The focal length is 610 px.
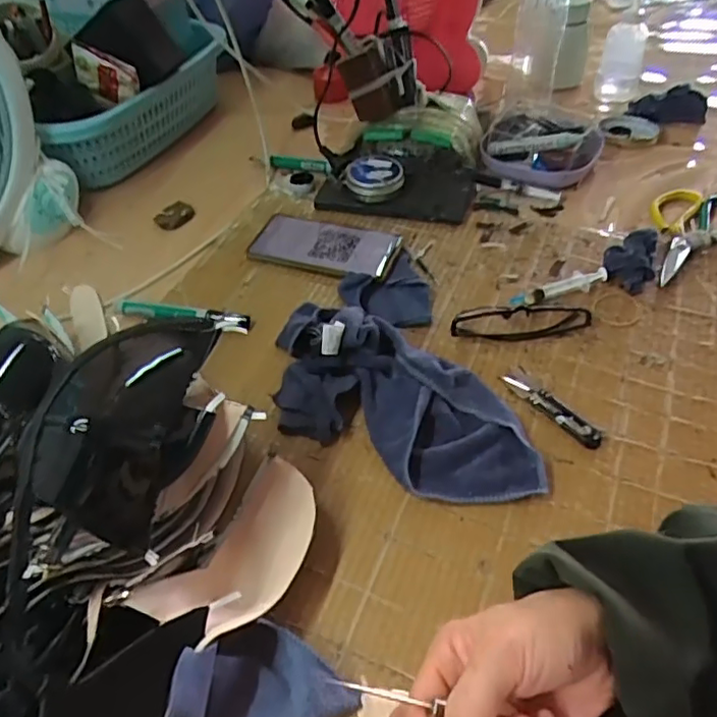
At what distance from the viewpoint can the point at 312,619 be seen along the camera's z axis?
1.373 feet

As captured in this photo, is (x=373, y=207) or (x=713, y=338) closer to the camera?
(x=713, y=338)

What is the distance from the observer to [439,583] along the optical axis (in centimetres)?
43.5

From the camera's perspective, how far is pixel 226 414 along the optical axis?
404 millimetres

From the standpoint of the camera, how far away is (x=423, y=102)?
772mm

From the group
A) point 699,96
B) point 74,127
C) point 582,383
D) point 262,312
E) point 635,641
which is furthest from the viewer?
point 699,96

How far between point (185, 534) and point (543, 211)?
21.70 inches

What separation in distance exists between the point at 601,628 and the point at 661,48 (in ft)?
3.367

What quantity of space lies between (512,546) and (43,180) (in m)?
0.627

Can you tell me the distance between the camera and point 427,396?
516mm

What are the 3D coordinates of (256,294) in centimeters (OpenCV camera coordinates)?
(-10.9, -6.8, 65.2)

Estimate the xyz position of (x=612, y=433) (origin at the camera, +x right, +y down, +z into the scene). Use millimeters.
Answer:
(212, 63, 509)

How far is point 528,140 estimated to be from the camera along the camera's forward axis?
752 millimetres

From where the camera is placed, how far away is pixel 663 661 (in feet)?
0.892

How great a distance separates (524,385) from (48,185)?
0.565m

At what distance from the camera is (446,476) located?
19.12 inches

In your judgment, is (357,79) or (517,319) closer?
(517,319)

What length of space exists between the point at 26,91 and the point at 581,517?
0.708 metres

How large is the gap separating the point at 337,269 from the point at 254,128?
310mm

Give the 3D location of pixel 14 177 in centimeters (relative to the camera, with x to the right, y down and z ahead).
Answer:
(-37.9, -20.0, 67.3)

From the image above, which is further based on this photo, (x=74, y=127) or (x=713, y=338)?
(x=74, y=127)

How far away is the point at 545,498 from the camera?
0.472 meters

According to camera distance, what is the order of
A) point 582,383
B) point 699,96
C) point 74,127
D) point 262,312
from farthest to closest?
point 699,96, point 74,127, point 262,312, point 582,383
